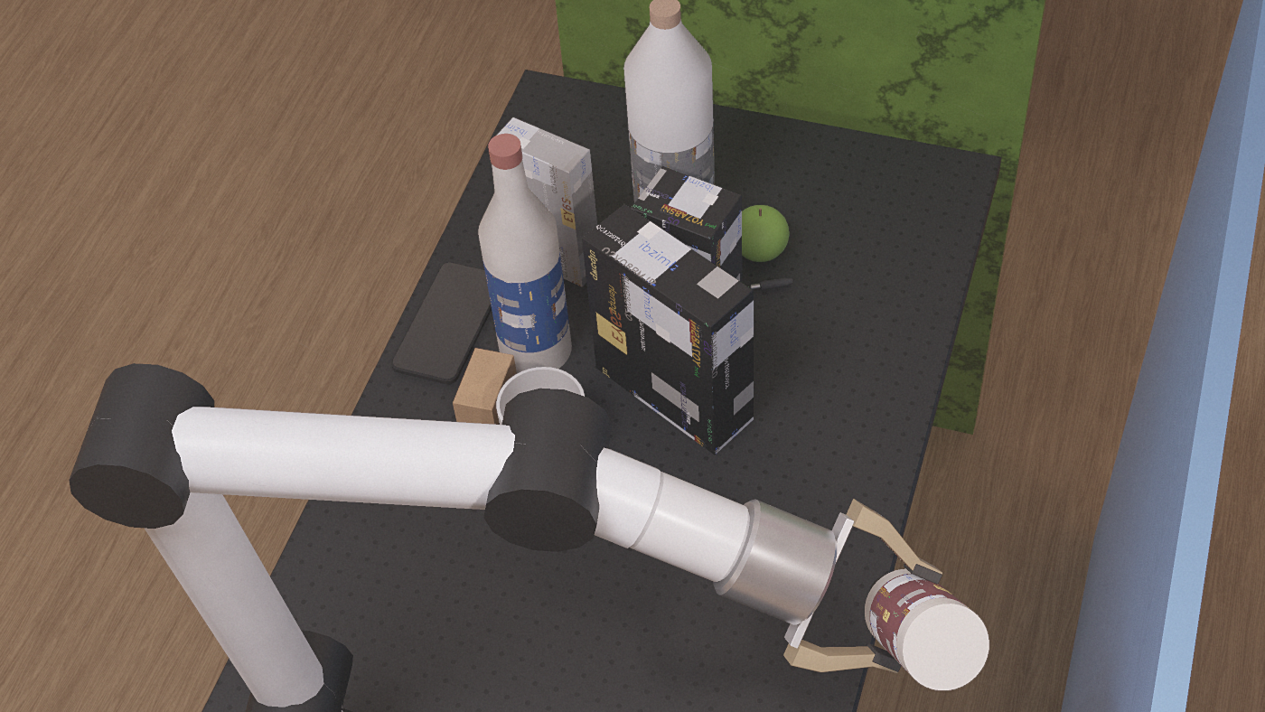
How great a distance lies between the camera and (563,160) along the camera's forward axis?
1810 millimetres

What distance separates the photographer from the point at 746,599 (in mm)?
1233

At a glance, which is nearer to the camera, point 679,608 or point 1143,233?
point 679,608

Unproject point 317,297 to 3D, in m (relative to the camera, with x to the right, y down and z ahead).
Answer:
(-0.507, -0.094, 2.902)

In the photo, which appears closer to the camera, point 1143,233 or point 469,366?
point 469,366

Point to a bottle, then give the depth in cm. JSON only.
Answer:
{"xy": [523, 266], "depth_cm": 173.2}

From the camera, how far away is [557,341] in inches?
72.44

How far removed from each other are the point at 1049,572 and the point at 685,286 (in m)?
1.072

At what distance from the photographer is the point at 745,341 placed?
170.6cm

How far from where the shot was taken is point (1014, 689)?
241.2 cm

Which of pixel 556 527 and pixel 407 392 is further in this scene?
pixel 407 392

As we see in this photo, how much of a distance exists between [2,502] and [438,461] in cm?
170.7

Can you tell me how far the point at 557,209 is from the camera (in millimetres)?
1857

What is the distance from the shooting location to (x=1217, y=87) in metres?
3.087

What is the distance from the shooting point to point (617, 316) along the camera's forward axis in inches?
69.27

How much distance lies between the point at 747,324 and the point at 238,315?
1.408 m

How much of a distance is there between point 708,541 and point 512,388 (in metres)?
0.597

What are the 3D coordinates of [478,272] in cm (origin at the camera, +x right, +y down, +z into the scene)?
(-16.7, -9.0, 195.0)
